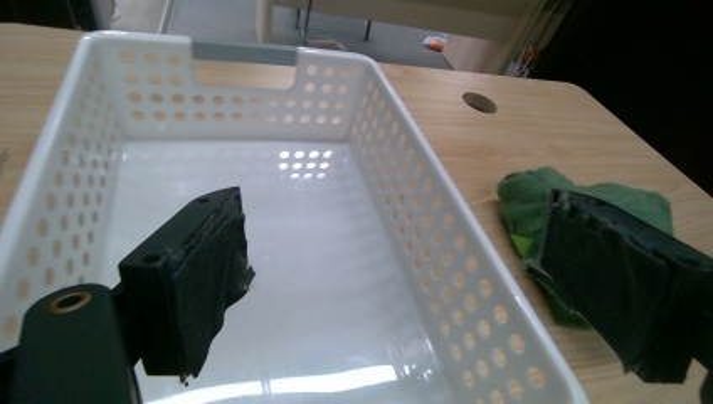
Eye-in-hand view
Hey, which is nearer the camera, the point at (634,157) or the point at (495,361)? The point at (495,361).
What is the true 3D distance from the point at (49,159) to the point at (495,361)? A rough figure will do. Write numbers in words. Twenty-three centimetres.
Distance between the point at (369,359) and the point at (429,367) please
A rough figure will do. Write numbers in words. Four centimetres.
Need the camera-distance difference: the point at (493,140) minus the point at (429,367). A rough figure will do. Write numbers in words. Twenty-one centimetres.
